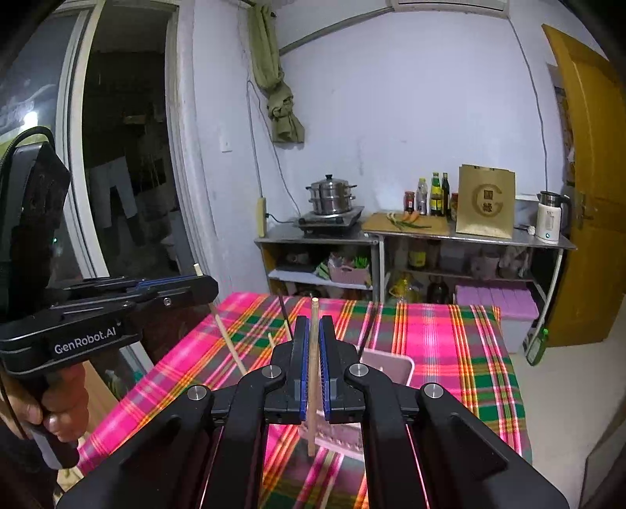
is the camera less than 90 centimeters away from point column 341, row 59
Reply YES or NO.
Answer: NO
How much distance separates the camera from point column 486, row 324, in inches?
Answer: 17.6 inches
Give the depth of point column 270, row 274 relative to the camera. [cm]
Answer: 155.2 centimeters
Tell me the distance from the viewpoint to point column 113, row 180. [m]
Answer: 1.815 meters
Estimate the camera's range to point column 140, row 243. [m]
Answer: 2.446 meters
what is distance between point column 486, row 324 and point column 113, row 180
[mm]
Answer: 3056 millimeters
